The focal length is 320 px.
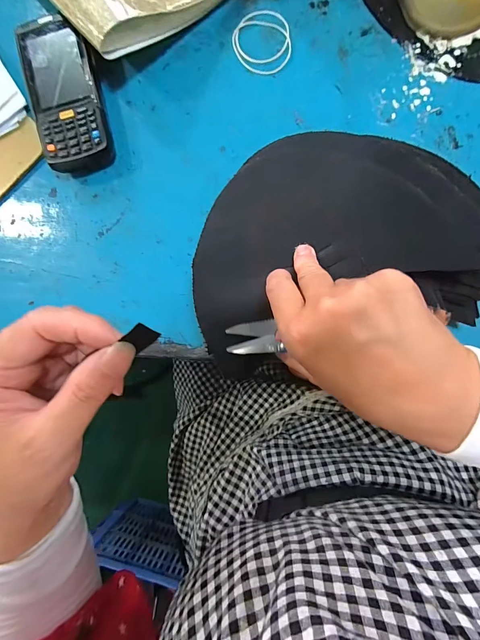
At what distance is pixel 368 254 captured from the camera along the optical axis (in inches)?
9.19

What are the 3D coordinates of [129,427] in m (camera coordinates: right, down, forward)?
(-0.373, 0.362, 1.066)

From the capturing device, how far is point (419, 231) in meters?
0.220

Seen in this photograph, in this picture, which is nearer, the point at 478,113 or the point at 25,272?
the point at 478,113

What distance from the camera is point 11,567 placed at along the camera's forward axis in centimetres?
17.6

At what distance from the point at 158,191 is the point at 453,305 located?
0.293 m

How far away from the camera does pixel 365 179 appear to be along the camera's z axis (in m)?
0.227

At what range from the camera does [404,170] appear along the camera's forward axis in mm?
216

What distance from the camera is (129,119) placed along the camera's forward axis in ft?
1.060

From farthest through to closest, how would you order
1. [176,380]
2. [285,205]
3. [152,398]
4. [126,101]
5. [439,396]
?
[152,398] > [176,380] > [126,101] > [285,205] > [439,396]

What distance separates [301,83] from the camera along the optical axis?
305 millimetres

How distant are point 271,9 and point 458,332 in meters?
0.356

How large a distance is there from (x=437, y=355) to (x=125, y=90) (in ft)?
1.216

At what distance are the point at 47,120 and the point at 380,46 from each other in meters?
0.323

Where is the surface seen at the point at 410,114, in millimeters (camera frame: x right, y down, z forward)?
(158, -190, 293)

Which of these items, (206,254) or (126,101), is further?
(126,101)

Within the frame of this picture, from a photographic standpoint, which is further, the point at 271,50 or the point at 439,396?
the point at 271,50

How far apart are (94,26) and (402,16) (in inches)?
11.19

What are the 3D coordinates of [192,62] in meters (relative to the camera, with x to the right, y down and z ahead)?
(-0.048, -0.258, 0.318)

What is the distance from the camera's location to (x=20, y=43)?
30.7 centimetres

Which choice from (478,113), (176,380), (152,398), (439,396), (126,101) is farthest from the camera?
(152,398)

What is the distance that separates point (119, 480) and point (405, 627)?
41.95 inches

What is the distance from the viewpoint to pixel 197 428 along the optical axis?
0.462 meters
